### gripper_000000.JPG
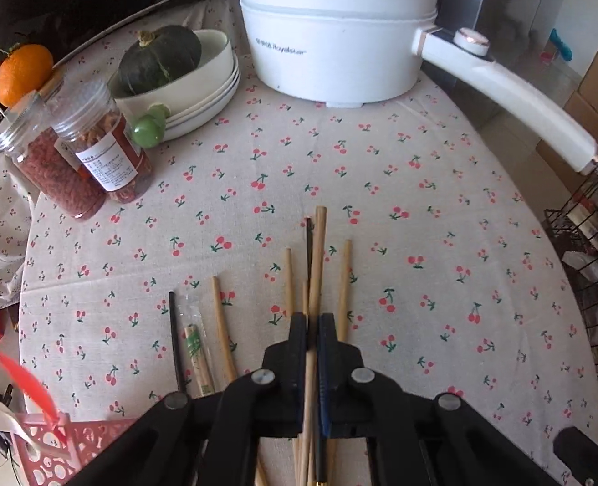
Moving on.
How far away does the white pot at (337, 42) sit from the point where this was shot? The depth is 8.0in.
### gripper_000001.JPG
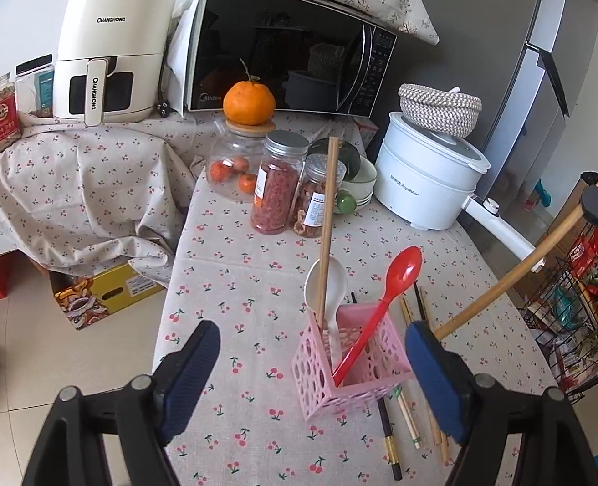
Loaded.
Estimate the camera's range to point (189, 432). Roughly 7.8in from the viewpoint.
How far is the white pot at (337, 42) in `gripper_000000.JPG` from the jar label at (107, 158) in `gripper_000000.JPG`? About 8.8in apart.
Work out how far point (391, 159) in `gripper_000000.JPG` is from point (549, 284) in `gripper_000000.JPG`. approx 7.9in
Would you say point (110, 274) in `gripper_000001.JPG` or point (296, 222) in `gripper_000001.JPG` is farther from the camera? Point (110, 274) in `gripper_000001.JPG`, it's more distant.
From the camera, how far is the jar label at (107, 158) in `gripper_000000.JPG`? I'd say 7.5in.
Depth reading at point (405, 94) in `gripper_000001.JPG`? 17.9in from the camera.
